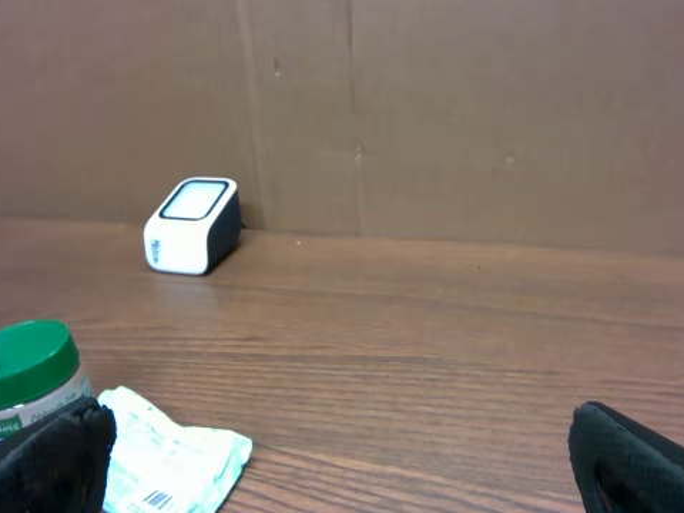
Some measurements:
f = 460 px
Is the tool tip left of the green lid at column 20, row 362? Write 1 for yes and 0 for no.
0

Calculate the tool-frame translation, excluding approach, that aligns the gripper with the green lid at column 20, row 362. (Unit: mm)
Left 207 millimetres, then down 109 millimetres.

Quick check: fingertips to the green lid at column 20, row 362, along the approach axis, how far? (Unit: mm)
159 millimetres.

